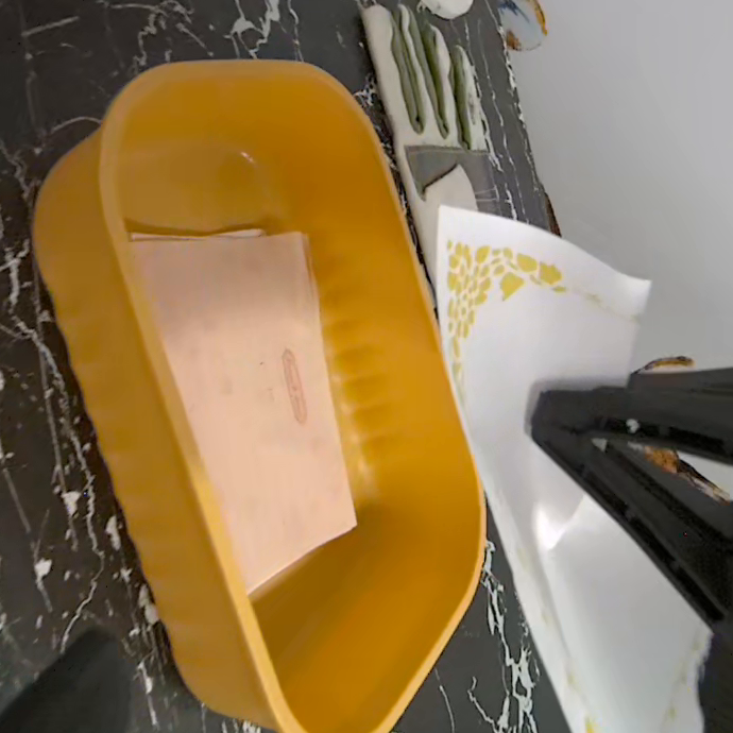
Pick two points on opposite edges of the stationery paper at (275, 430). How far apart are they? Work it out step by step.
Real size ≈ 13.6 cm
Opposite edges: (216, 236), (312, 549)
Size in the image = √((312 − 216)² + (549 − 236)²) = 327 px
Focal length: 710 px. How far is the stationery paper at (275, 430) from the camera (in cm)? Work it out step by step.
Distance = focal length × real size / size in the image = 710 × 13.6 / 327 = 29.5 cm
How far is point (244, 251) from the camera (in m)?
0.314
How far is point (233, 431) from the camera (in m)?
0.292
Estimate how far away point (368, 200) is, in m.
0.335
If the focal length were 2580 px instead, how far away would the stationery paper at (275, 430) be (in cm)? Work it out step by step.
Distance = focal length × real size / size in the image = 2580 × 13.6 / 327 = 107.3 cm
